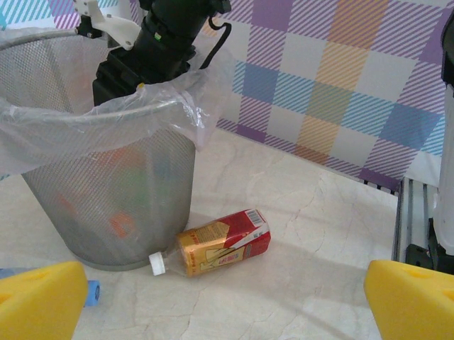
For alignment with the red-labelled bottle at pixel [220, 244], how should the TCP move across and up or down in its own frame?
left 0.1 inches; down 7.8 inches
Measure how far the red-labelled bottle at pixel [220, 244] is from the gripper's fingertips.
12.4 inches
